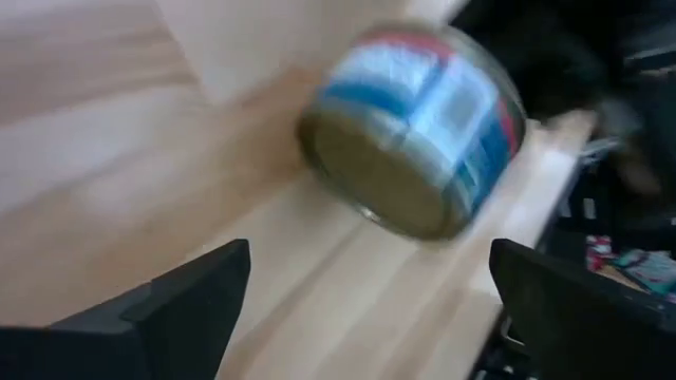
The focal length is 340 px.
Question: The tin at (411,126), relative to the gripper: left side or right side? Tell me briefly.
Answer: Right!

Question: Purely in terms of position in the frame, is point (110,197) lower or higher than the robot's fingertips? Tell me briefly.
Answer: In the frame, point (110,197) appears higher than the robot's fingertips.

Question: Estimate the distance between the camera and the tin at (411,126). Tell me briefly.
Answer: Depth: 10.6 centimeters.

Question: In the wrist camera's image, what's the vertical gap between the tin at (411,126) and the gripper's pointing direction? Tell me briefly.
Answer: Looks like 3.9 centimeters up.

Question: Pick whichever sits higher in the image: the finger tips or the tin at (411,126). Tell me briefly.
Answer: The tin at (411,126) is higher in the image.

